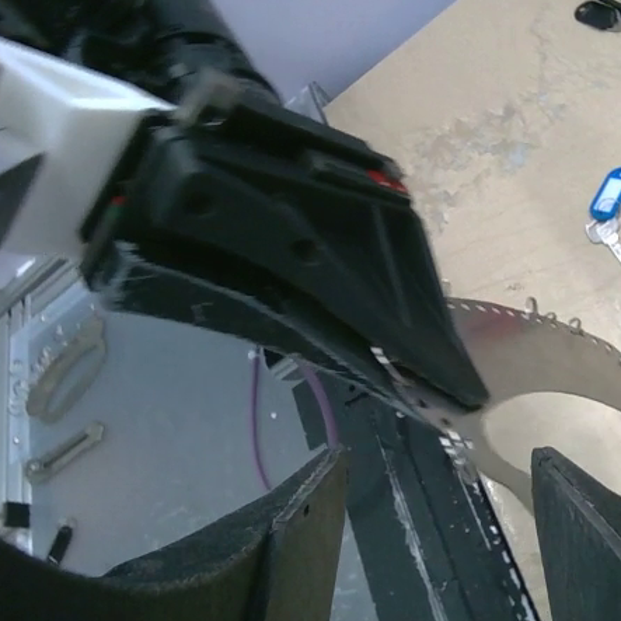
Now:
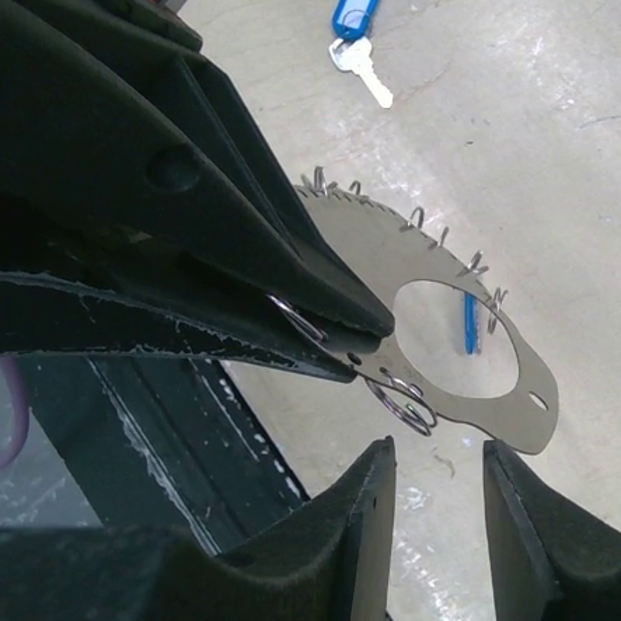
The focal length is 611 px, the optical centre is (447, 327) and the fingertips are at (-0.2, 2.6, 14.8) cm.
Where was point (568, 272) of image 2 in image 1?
out of view
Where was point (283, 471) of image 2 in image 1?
[509, 562]
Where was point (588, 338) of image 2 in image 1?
out of view
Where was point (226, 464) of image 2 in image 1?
[464, 548]
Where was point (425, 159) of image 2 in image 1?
out of view
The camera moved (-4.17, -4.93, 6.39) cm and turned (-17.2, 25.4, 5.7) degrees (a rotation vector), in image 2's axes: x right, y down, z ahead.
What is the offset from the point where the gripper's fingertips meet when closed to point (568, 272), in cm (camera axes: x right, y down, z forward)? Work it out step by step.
Same point in image 1: out of view, so can't triangulate
Depth ~ 35.8 cm
Right of the camera = (x - centre x) * depth / focal length = (568 - 447) * 35.8 / 611 = 7.1 cm
Down from the camera = (y - centre y) * depth / focal length = (272 - 327) * 35.8 / 611 = -3.2 cm
Offset = (right, down, depth) - fingertips = (7.1, -3.2, 35.8) - (-0.2, 2.6, 14.8) = (7.3, -5.8, 21.0) cm
Would closing now pinch that exact spot? no
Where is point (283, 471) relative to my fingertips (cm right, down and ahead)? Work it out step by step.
Same point in image 1: (509, 562)
Lens distortion: small
With the camera's turn undone = (509, 562) rotated by (17.2, -25.4, -5.7) degrees = (247, 378)
Disparity in y = 378 - 471 = -93 px
Pixels from centre = 378 - 327 = 51 px
Depth = (focal length * move down - pixels from centre * move ahead) / disparity = (611 * (-4.93) - 51 * 6.39) / (-93) = (-3012.23 - 325.89) / (-93) = -3338.12 / (-93) = 35.9 cm
Right of the camera = (x - centre x) * depth / focal length = (283 - 447) * 35.9 / 611 = -9.6 cm
Down from the camera = (y - centre y) * depth / focal length = (471 - 327) * 35.9 / 611 = 8.5 cm
Offset = (right, down, depth) - fingertips = (-9.6, 8.5, 35.9) - (-0.2, 2.6, 14.8) = (-9.4, 5.9, 21.1) cm
Would closing now pinch that exact spot? no
